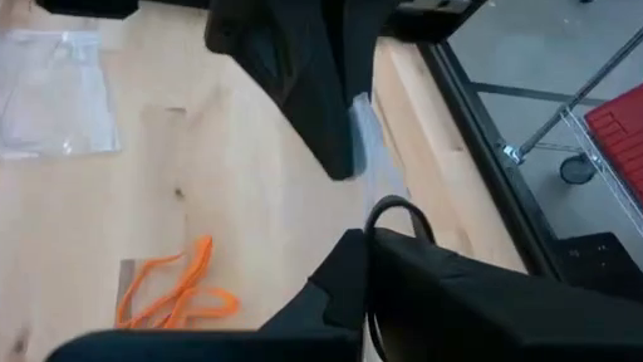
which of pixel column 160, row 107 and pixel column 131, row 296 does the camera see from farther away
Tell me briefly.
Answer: Pixel column 160, row 107, I'd say.
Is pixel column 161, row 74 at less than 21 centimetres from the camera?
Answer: No.
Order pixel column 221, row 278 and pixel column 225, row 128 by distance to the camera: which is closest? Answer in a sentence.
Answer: Pixel column 221, row 278 is the nearer one.
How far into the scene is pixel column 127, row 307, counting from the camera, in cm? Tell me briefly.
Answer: 27.5 centimetres.
